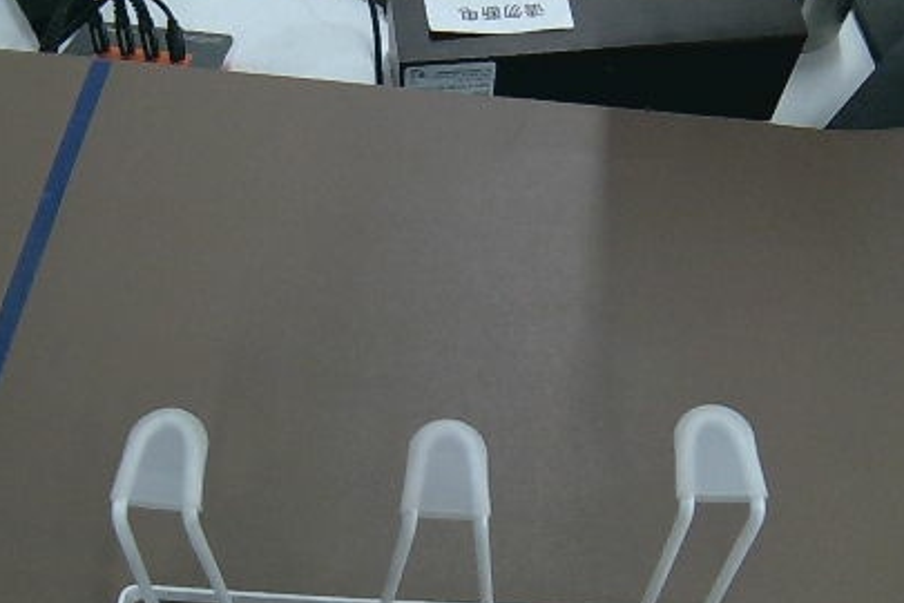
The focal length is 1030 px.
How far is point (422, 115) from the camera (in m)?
0.49
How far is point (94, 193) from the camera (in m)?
0.47
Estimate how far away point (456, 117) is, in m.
0.49
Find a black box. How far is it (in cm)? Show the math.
Position in the image: (688, 27)
Opposite edges: (390, 39), (801, 25)
Apparent size = sqrt((801 - 390)**2 + (39 - 25)**2) = 411 px
Physical size ~ 22.4 cm
Depth = focal length * physical size / apparent size = 1030 * 22.4 / 411 = 56.1 cm
